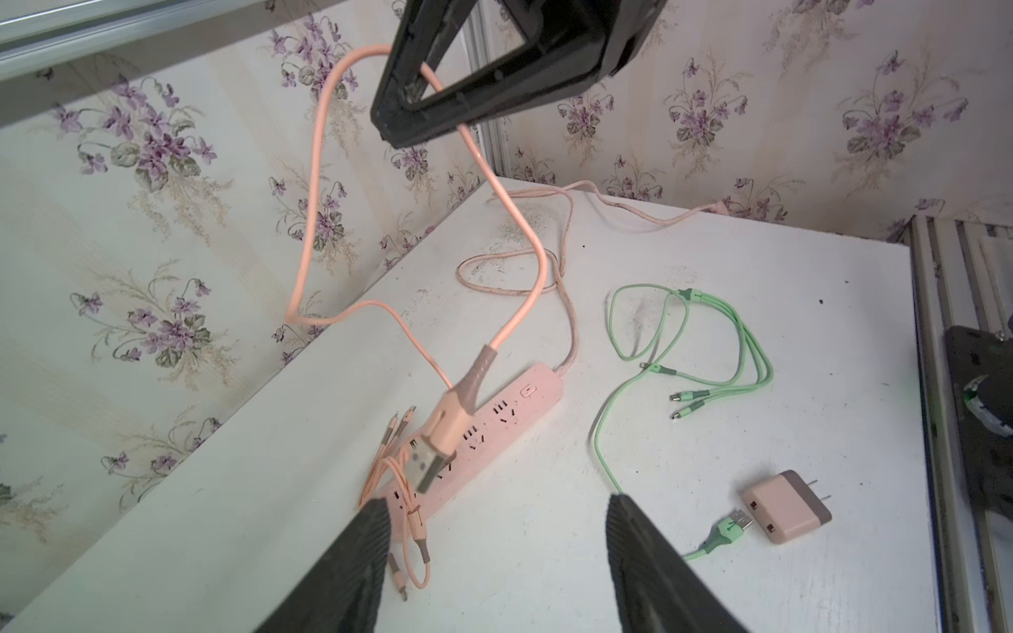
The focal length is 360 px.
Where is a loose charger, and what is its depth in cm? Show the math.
Location: (783, 513)
Edge pixels: (757, 523), (811, 490)
Apparent span = sqrt((811 - 757)^2 + (523 - 490)^2) = 63 px
Physical span ≈ 5.1 cm
Depth = focal length * physical span / apparent span = 360 * 5.1 / 63 = 29.1 cm
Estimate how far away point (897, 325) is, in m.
0.416
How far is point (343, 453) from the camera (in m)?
0.422
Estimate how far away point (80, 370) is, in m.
0.365
